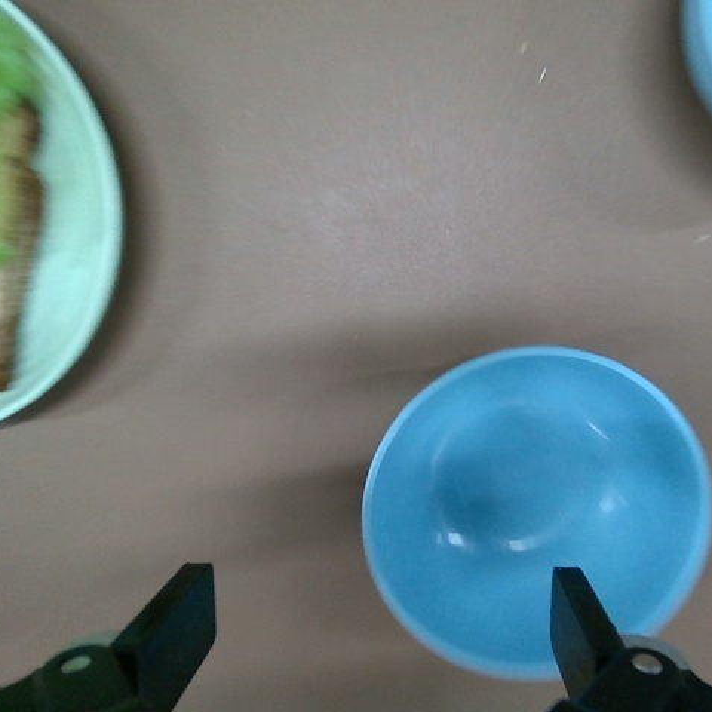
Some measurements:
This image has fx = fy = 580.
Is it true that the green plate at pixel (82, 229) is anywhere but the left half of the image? no
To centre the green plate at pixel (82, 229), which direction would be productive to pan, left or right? left
